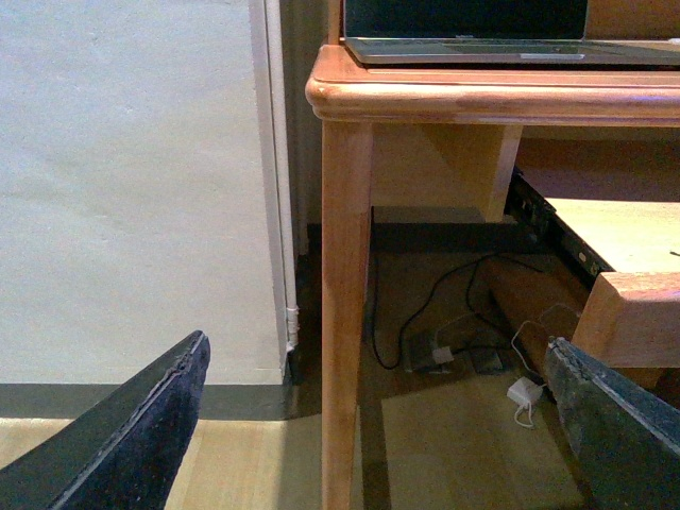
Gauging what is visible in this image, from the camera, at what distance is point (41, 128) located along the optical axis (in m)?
0.589

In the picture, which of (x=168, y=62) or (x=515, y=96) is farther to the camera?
(x=168, y=62)

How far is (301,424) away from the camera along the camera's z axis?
92.8cm

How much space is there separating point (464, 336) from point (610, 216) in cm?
93.1

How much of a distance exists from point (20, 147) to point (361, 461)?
79.6cm

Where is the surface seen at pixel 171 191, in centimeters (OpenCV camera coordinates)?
(-25.7, -10.6, 64.7)

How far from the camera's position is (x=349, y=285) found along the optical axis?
0.379m

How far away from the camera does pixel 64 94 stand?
0.567 metres

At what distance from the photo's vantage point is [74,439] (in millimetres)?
65

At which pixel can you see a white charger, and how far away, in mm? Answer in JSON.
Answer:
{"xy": [523, 394], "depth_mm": 982}

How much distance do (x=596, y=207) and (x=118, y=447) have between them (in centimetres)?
33.0

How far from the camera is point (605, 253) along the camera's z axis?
0.817ft

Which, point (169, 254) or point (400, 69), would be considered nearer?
point (400, 69)

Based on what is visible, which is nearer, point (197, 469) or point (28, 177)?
point (28, 177)

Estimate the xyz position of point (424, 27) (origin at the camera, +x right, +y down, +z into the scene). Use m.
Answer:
(0.105, -0.289, 0.520)

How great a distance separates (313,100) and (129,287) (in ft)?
1.946

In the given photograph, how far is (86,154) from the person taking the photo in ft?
2.002

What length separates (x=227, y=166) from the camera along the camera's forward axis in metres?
0.632
